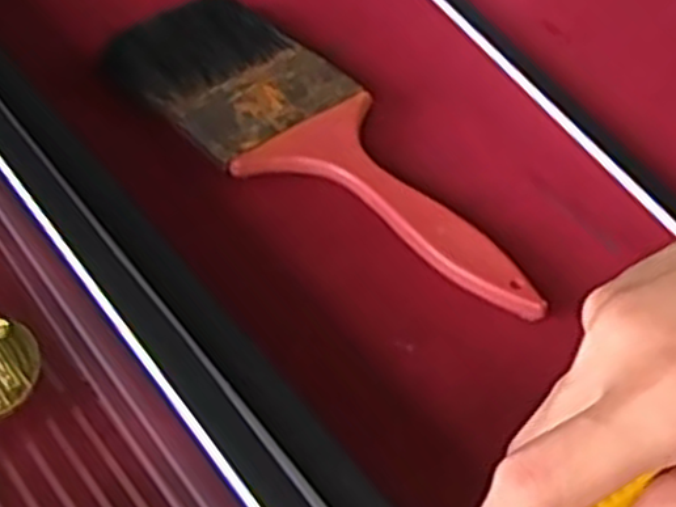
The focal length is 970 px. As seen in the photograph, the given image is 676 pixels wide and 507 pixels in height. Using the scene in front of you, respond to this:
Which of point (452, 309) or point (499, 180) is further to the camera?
point (499, 180)

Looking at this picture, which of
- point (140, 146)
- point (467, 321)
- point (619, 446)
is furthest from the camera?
point (140, 146)

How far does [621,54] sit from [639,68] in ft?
0.048

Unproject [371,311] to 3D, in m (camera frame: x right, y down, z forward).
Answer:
(0.014, 0.024, 0.400)

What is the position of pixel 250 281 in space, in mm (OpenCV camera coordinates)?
(-37, 12, 413)

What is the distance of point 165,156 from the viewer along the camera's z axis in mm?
451

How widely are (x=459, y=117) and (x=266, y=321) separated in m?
0.164

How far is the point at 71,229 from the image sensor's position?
42.5cm

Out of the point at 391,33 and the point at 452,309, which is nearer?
the point at 452,309

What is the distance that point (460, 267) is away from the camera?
410 mm

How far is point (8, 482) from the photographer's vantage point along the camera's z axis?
327 mm

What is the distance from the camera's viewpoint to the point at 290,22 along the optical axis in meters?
0.550

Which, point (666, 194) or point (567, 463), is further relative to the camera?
point (666, 194)

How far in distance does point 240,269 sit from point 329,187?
0.058m

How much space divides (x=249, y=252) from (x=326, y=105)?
0.094 meters

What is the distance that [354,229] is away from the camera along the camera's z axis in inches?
16.78

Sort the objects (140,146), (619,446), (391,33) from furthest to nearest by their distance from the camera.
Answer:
(391,33)
(140,146)
(619,446)

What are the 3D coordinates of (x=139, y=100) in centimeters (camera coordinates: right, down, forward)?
(-9.6, -7.4, 46.8)

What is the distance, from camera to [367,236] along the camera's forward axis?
42.4 centimetres

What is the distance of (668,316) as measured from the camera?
24.9 cm

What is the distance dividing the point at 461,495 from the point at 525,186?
7.38 inches

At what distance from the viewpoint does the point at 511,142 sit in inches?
19.27

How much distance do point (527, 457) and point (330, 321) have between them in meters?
0.170
